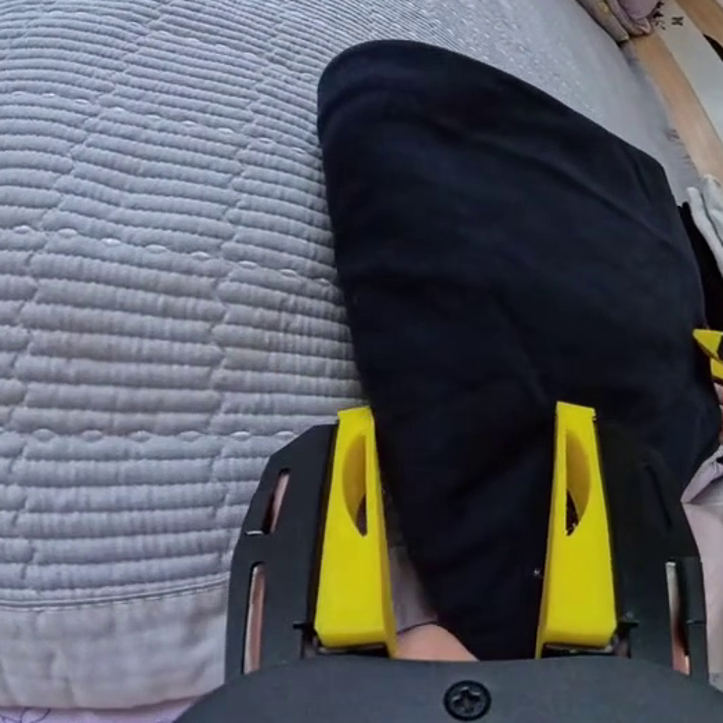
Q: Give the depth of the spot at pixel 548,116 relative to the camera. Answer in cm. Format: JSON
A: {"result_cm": 20.7}
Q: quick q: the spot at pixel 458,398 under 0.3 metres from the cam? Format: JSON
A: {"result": true}
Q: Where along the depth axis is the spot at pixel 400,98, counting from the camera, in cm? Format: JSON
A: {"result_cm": 17.1}
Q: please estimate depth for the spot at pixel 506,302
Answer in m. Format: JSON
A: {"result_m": 0.169}
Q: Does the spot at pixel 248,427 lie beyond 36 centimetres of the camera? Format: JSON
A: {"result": false}
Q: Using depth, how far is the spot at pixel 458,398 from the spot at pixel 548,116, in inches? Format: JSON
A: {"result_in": 7.8}
